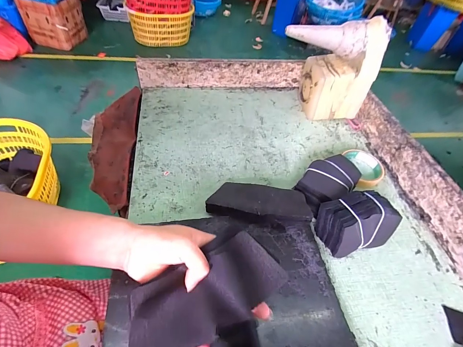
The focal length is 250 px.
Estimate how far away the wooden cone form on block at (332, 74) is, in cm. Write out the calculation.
Endpoints: (285, 33), (391, 33)
Actual size ≈ 23.6 cm
Size in the image = 391 - 285 = 106 px
Depth = focal length × actual size / size in the image = 250 × 23.6 / 106 = 55.7 cm
